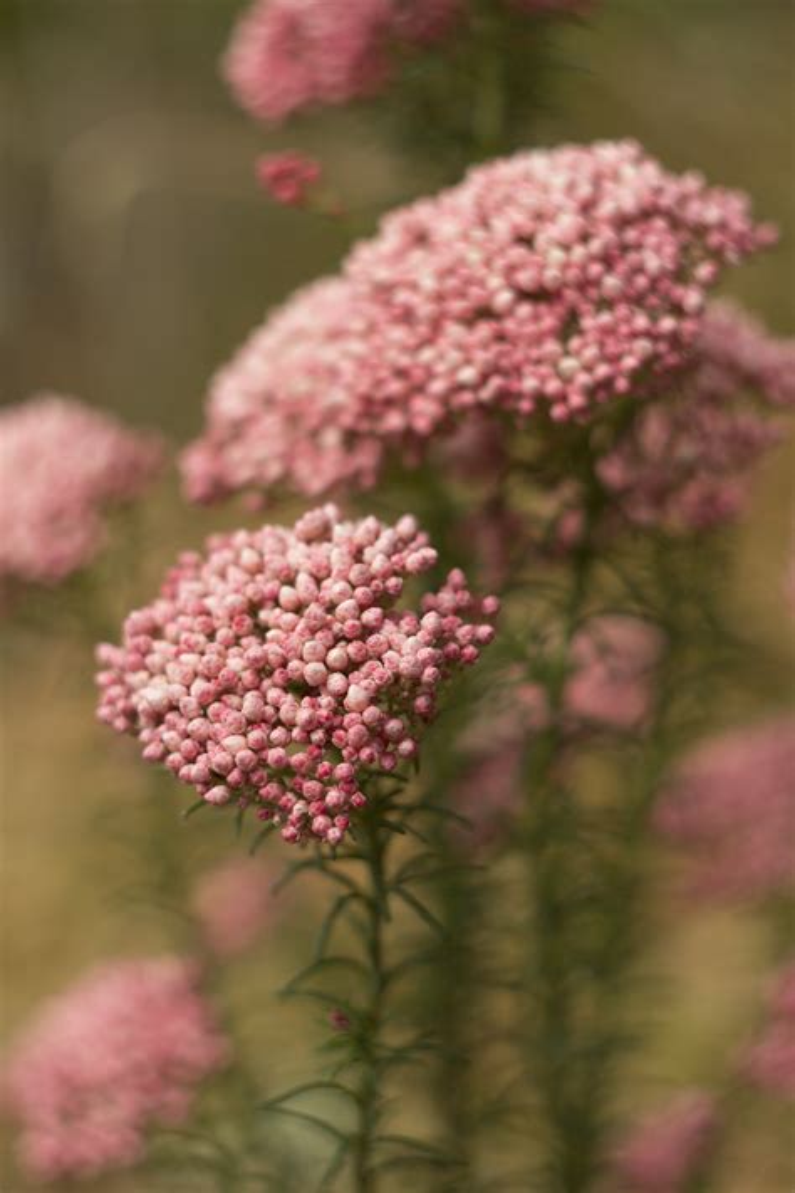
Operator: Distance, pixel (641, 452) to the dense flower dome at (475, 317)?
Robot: I'd say 4.8 cm.
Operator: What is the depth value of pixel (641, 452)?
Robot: 37.5 cm from the camera.
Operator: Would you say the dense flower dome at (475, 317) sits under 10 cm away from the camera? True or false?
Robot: False.
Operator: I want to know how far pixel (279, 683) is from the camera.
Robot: I'd say 29.0 cm.
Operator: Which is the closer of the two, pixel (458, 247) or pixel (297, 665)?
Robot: Pixel (297, 665) sits closer.
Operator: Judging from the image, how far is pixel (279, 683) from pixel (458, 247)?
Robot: Roughly 9.0 cm in a straight line.
